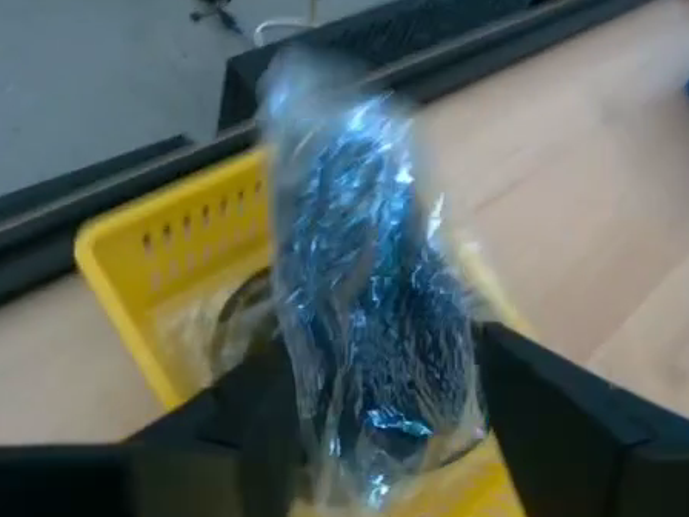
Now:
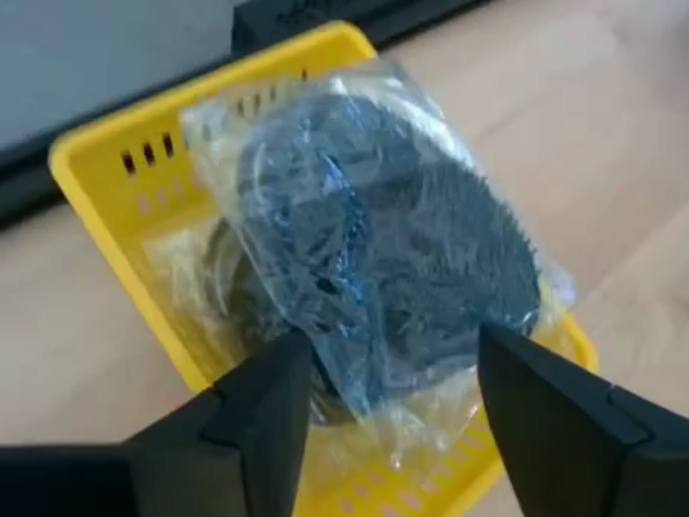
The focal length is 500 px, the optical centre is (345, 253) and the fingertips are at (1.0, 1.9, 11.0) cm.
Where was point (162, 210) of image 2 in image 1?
[174, 282]
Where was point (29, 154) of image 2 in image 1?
[36, 234]
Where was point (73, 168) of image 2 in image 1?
[96, 253]
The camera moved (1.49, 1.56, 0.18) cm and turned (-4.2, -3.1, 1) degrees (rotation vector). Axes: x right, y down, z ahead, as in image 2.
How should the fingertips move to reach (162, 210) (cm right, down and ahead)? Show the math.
Same point in image 1: (174, 282)
Lens distortion: small
With the camera's turn undone = (174, 282) rotated by (4.2, 3.1, -1) degrees = (204, 248)
Disparity in x = 204 - 162 = 42 px
Pixels from centre = 204 - 345 = -141 px
Depth = (focal length · move right - pixels from centre · move ahead) / disparity = (500 · 1.49 - (-141) · 0.18) / 42 = (745 - (-25.38)) / 42 = 770.38 / 42 = 18.3 cm
Right of the camera = (x - centre x) · depth / focal length = (162 - 345) · 18.3 / 500 = -6.7 cm
Down from the camera = (y - centre y) · depth / focal length = (210 - 253) · 18.3 / 500 = -1.6 cm
From the fingertips = (right, down, depth) - fingertips = (-6.7, -1.6, 18.3) - (1.0, 1.9, 11.0) = (-7.7, -3.5, 7.3) cm
Is that point where the fingertips would close? no
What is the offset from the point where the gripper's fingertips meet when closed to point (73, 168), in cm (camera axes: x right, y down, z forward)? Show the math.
Same point in image 1: (96, 253)
Lens distortion: small
With the camera's turn undone = (96, 253) rotated by (4.2, 3.1, -1) degrees = (128, 221)
Disparity in x = 128 - 73 = 55 px
Pixels from centre = 128 - 345 = -217 px
Depth = (focal length · move right - pixels from centre · move ahead) / disparity = (500 · 1.49 - (-217) · 0.18) / 55 = (745 - (-39.06)) / 55 = 784.06 / 55 = 14.3 cm
Right of the camera = (x - centre x) · depth / focal length = (73 - 345) · 14.3 / 500 = -7.8 cm
Down from the camera = (y - centre y) · depth / focal length = (168 - 253) · 14.3 / 500 = -2.4 cm
From the fingertips = (right, down, depth) - fingertips = (-7.8, -2.4, 14.3) - (1.0, 1.9, 11.0) = (-8.8, -4.3, 3.3) cm
Is that point where the fingertips would close? no
